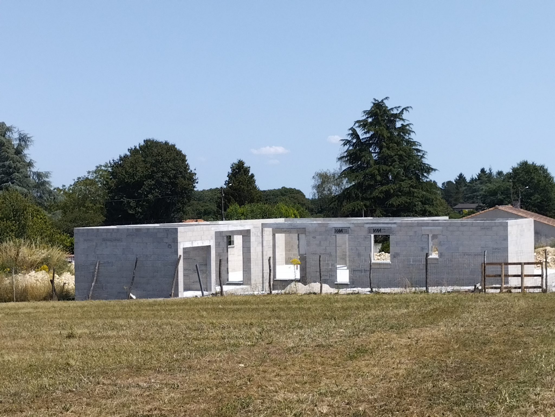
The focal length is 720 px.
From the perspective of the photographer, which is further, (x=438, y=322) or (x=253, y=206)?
(x=253, y=206)

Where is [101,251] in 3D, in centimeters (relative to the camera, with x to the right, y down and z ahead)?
(-616, 151, 2505)

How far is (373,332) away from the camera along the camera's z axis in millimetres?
14180

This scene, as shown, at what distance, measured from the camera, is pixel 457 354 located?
38.6 ft

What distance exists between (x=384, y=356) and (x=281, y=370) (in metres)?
1.92

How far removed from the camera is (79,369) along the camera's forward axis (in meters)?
11.3

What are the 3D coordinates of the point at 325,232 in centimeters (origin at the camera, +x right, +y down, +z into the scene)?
(185, 93, 2764)

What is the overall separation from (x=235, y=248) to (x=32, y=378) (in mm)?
23182

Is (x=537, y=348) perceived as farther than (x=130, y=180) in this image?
No

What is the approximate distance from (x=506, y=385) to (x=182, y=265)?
53.7 feet

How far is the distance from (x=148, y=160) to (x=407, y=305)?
165 ft

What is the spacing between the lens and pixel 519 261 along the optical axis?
2636 cm

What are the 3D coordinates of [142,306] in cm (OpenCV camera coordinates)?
(-381, 276, 2030)

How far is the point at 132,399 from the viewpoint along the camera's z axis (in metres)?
9.38

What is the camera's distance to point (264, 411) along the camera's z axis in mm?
8758

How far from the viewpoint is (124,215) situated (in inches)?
2505

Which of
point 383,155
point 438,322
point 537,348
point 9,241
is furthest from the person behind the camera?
point 383,155

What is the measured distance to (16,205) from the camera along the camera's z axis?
122 feet

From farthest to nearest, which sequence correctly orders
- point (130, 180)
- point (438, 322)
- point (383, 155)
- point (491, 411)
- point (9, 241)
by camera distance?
point (130, 180)
point (383, 155)
point (9, 241)
point (438, 322)
point (491, 411)

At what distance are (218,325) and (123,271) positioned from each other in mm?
9616

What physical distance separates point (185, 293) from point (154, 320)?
8169mm

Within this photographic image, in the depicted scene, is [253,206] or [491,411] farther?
[253,206]

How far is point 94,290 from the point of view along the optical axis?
2494 centimetres
